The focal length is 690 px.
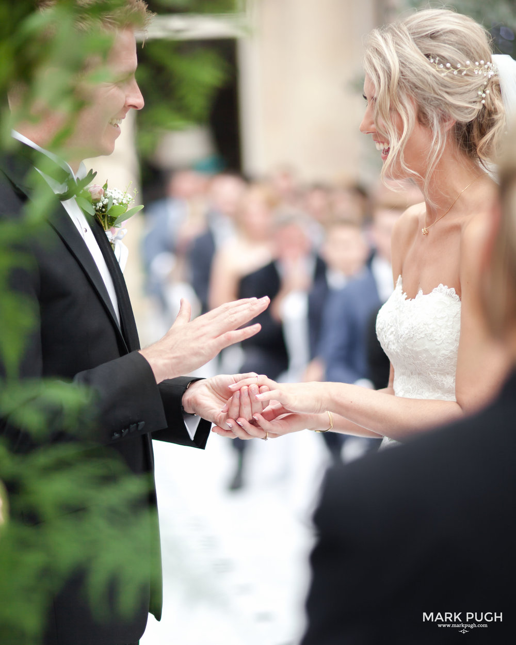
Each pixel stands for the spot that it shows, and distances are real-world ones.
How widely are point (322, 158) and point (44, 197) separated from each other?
11.8 m

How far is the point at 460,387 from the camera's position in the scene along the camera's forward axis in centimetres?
176

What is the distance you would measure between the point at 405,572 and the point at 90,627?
1.01 m

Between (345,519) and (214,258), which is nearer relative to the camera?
(345,519)

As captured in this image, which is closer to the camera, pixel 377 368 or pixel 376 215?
pixel 377 368

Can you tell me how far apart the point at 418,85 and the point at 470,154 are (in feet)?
0.81

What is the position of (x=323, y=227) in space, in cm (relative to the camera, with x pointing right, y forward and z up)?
(65, 675, 93)

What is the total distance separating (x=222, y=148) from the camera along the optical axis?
12.3 meters

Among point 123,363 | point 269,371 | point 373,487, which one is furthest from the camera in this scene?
point 269,371

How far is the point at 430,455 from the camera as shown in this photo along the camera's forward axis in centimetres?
76

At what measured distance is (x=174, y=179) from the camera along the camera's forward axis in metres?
8.41

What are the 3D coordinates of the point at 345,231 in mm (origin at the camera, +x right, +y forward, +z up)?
(689, 5398, 714)

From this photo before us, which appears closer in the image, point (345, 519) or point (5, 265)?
point (5, 265)

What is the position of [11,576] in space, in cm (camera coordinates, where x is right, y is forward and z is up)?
(-21, 58, -22)

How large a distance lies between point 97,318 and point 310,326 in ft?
12.5

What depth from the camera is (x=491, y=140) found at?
6.27ft

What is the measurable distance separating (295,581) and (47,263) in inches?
116

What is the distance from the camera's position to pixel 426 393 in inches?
80.4

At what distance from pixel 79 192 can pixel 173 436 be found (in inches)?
55.5

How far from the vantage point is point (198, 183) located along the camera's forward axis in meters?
8.63

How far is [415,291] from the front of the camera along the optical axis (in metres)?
2.10

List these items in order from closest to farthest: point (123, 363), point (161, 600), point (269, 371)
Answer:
point (123, 363) → point (161, 600) → point (269, 371)

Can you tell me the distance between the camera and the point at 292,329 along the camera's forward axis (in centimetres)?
548
